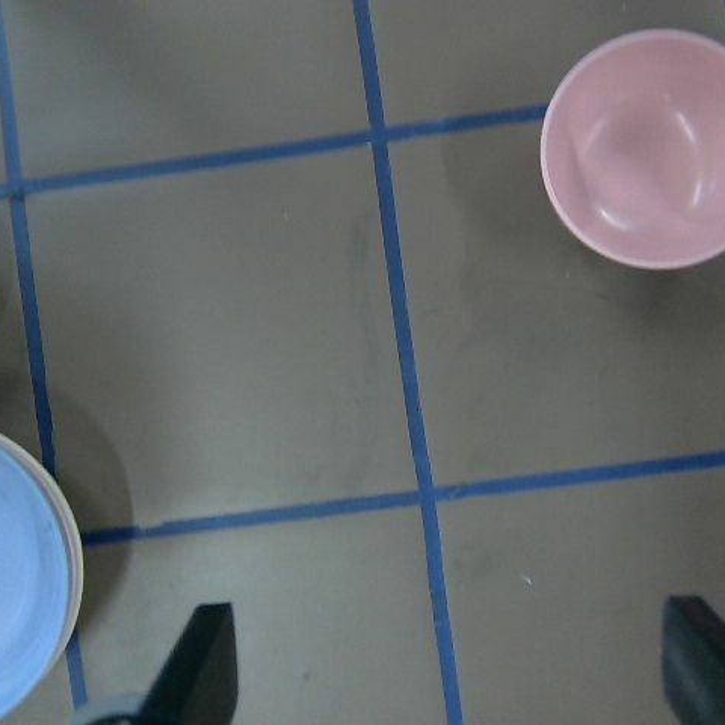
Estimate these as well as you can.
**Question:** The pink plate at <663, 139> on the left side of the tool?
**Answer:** no

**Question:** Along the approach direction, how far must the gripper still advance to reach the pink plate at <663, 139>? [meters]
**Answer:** 0.305 meters

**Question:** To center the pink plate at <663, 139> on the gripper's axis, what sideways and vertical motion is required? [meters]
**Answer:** 0.159 meters right, 0.166 meters up

